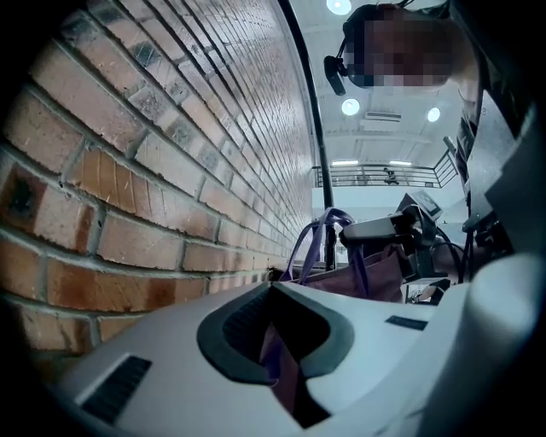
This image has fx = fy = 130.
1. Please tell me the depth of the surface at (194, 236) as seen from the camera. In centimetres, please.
20.3 centimetres from the camera.
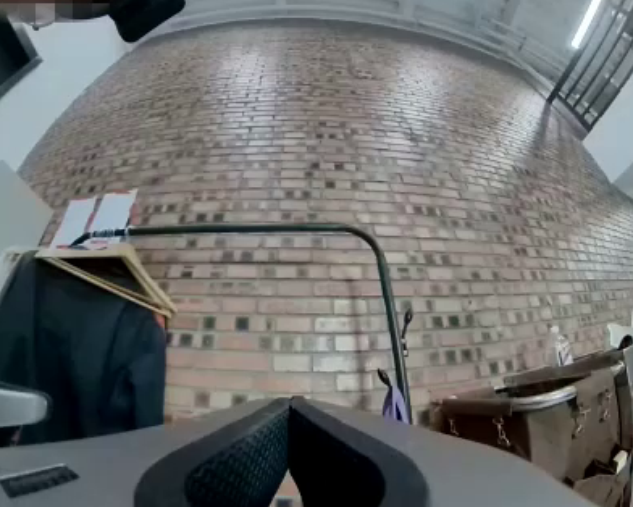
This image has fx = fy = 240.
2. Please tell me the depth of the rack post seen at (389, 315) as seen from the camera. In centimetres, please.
57.9 centimetres from the camera.
